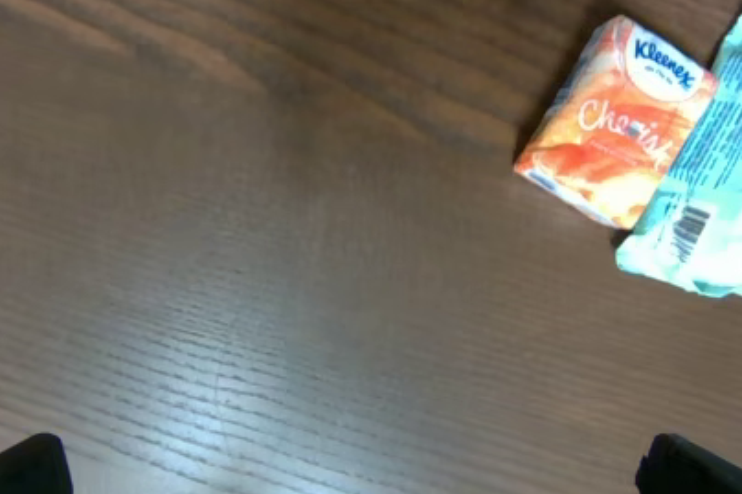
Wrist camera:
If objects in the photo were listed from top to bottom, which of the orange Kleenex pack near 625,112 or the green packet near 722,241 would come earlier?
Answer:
the orange Kleenex pack
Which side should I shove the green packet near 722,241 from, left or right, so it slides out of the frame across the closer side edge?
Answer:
left
